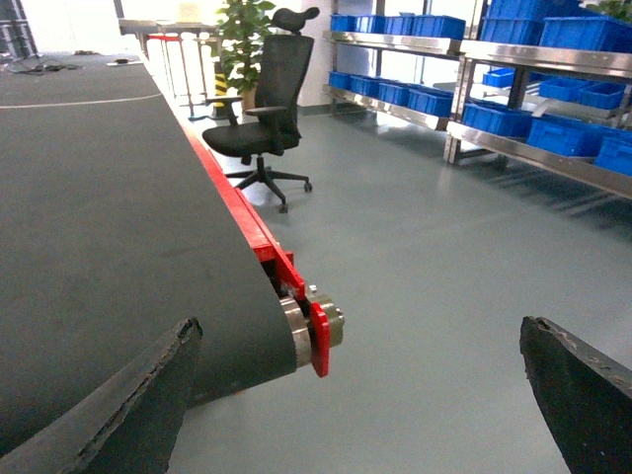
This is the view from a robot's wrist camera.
If I'm looking through this camera, how far away is the spot at (321, 342)?
45.0 centimetres
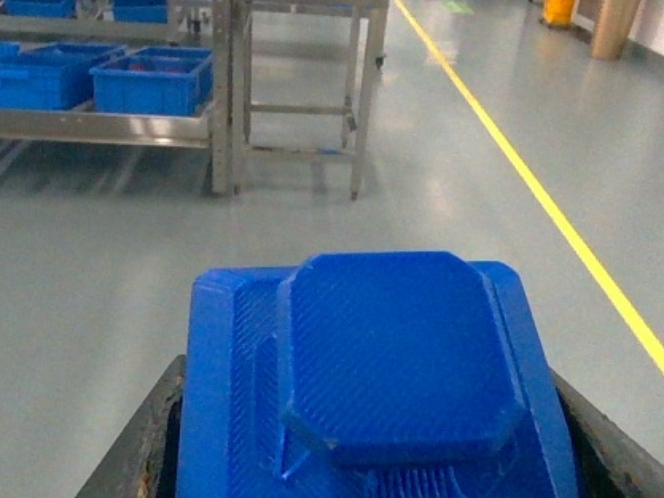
If I'm looking through this camera, how far away is the spot at (389, 482)?
6.7 centimetres
